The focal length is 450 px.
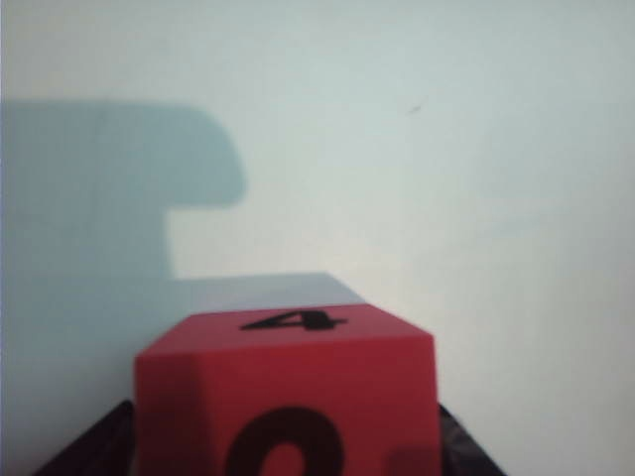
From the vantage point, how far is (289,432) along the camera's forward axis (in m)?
0.075

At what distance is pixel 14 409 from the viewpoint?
0.115 m

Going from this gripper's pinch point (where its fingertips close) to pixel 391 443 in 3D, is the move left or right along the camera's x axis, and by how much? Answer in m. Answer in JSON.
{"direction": "right", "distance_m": 0.020}

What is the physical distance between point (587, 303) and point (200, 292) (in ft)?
0.376

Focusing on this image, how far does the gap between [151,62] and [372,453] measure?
0.111 meters

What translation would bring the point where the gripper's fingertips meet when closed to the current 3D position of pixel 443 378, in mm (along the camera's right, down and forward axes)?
(43, 2, 36)

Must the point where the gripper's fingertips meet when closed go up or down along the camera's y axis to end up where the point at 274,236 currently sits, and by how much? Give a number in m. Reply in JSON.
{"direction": "up", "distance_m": 0.039}

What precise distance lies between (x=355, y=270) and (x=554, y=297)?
61 mm

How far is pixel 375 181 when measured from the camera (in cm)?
13.0

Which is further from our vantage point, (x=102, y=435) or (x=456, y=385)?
(x=456, y=385)

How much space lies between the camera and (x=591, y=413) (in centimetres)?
13.6

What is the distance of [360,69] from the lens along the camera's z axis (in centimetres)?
13.1

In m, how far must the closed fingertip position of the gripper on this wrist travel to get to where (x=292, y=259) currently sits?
0.045

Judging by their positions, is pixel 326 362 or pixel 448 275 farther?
pixel 448 275

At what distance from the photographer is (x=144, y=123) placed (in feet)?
0.401

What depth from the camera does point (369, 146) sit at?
130mm

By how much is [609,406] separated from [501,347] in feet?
0.129

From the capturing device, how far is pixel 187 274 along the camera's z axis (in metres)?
0.122

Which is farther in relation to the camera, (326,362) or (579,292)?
(579,292)

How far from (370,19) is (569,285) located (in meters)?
0.099

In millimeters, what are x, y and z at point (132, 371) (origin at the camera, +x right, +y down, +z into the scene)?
(-51, 35, 119)

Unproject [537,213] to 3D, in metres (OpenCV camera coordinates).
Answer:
(0.064, -0.008, 0.136)

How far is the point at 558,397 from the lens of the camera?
0.135 metres

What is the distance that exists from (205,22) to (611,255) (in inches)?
5.44

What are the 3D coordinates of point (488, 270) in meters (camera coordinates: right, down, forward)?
(0.048, 0.009, 0.134)
